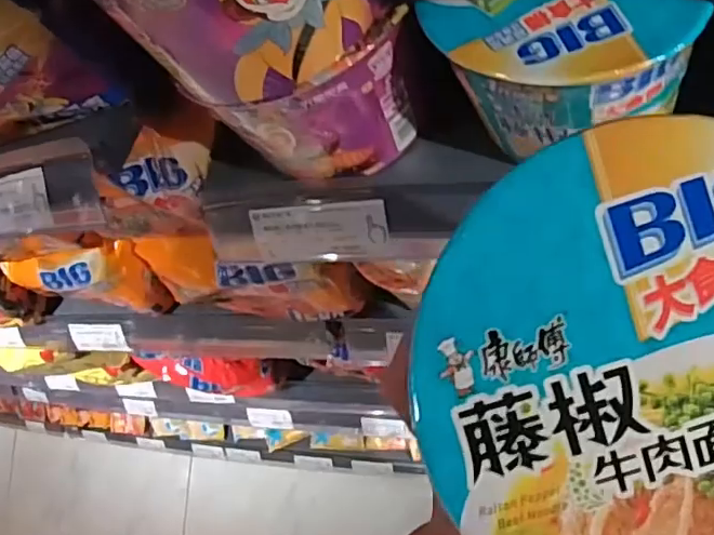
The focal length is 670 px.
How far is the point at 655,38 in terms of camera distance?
26.2 centimetres

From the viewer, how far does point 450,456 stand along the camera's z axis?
169 millimetres

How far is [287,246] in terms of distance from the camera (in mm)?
440

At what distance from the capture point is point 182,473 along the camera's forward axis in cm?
169.0

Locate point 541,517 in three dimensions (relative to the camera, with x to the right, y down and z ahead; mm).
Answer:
(47, 65, 160)

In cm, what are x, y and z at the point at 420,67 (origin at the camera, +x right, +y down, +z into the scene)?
(3.2, -11.4, 36.7)

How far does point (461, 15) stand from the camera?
302 mm

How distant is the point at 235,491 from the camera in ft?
5.423

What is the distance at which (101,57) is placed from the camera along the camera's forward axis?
33.6 centimetres

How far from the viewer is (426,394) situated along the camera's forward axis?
173mm

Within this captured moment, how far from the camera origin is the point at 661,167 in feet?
0.545

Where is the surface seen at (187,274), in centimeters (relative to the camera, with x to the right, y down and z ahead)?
(-15.6, 0.3, 59.8)

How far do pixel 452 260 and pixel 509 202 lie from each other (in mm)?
22
